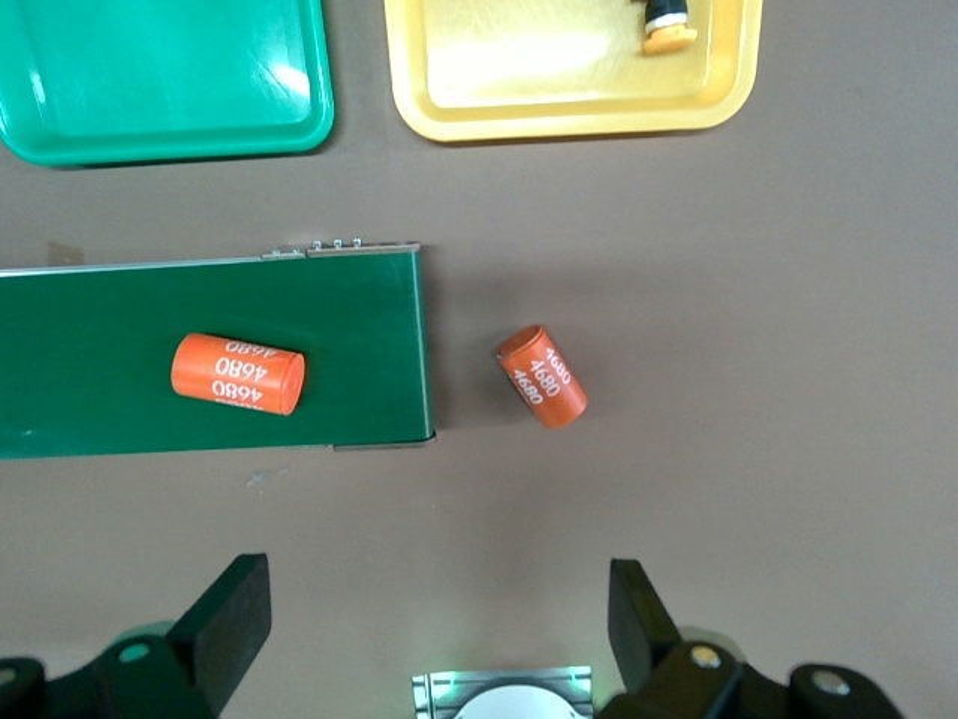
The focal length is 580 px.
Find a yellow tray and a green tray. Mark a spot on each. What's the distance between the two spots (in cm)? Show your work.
Yellow tray: at (484, 68), depth ~ 44.0 cm
Green tray: at (92, 336), depth ~ 43.5 cm
Gap in the image plane ~ 36.1 cm
Depth gap = 44.0 - 43.5 = 0.5 cm
Distance = sqrt(gap in the image plane**2 + depth gap**2) = sqrt(36.1**2 + 0.5**2) = 36.1 cm
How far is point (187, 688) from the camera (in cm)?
9.2
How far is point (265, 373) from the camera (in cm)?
42.4
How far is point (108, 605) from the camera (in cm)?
60.3
